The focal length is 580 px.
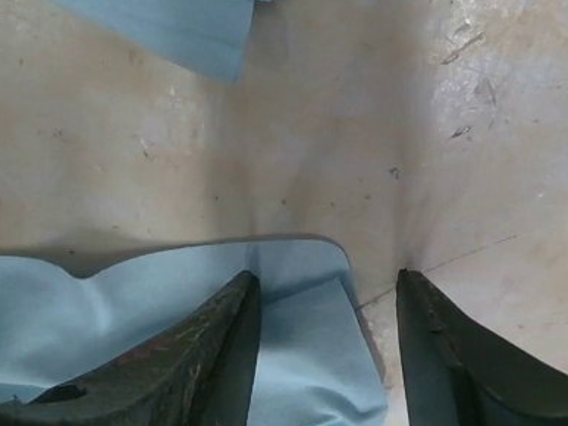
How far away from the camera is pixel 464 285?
0.491 ft

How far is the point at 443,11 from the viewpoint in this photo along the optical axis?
0.375 ft

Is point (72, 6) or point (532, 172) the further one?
point (532, 172)

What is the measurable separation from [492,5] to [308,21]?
0.04 m

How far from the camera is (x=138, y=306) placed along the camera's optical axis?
15.8 centimetres

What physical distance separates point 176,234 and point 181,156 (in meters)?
0.02

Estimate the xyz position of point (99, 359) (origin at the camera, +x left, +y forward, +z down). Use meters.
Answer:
(0.051, 0.167, 0.041)

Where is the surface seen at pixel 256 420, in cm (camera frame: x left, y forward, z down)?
(0.8, 17.4, 6.2)

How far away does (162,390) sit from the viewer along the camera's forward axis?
76mm

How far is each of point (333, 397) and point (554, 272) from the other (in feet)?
0.24

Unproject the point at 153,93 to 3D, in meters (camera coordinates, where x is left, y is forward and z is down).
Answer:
(0.028, 0.128, -0.026)

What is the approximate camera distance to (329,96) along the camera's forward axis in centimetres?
12.6

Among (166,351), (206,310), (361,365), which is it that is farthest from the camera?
(361,365)

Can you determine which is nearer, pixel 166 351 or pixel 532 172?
pixel 166 351

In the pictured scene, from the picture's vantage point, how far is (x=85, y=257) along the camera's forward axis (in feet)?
0.50

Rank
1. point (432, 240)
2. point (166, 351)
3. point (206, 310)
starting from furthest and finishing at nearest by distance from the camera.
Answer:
point (432, 240), point (206, 310), point (166, 351)

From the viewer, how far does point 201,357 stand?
0.09 meters

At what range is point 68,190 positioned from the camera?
0.14 meters

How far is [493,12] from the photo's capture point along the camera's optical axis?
0.373 ft

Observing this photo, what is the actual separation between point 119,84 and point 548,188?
0.334 feet

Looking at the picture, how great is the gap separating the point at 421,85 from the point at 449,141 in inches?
0.60

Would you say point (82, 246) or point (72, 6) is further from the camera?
point (82, 246)

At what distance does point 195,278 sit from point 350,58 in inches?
2.74
